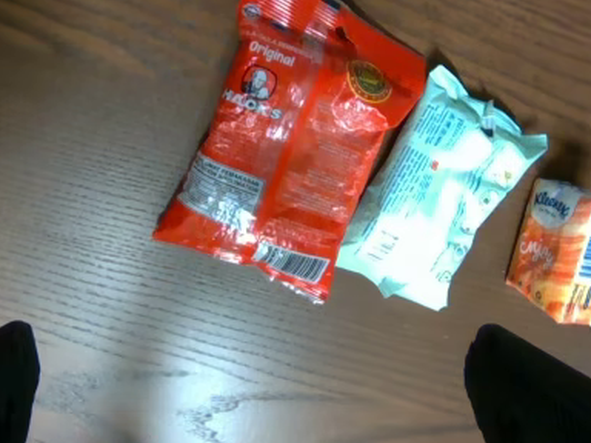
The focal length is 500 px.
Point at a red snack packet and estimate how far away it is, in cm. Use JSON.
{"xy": [325, 83], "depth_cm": 26.0}
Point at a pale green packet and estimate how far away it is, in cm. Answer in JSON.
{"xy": [462, 159], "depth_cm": 28.4}
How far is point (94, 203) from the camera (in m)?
0.300
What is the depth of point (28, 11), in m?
0.273
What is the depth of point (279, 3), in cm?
25.8
